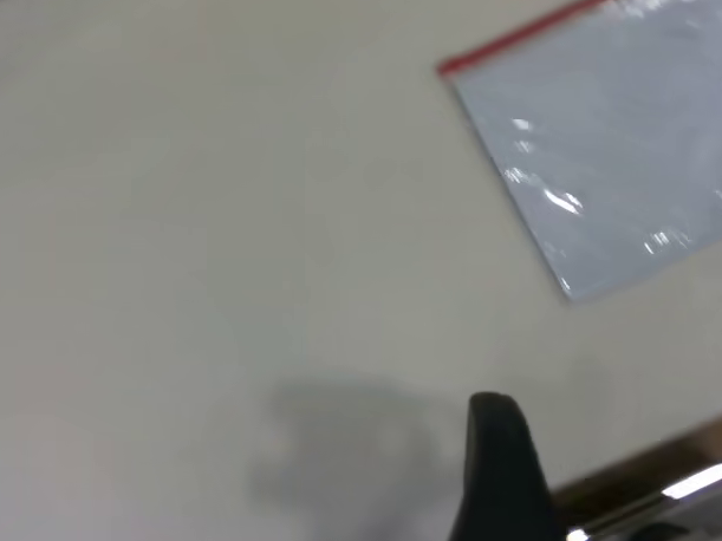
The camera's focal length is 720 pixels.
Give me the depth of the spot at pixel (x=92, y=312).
around 59.9cm
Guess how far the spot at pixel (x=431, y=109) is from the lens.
around 62.1cm
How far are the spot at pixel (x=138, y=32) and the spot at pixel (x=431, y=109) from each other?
around 26.1cm
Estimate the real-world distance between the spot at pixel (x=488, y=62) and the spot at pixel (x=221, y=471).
around 40.6cm
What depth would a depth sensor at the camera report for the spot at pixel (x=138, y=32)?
around 63.3cm
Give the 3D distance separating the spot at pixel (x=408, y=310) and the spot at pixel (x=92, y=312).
around 25.9cm
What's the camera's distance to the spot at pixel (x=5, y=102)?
around 62.5cm
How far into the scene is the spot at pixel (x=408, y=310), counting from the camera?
around 59.6cm
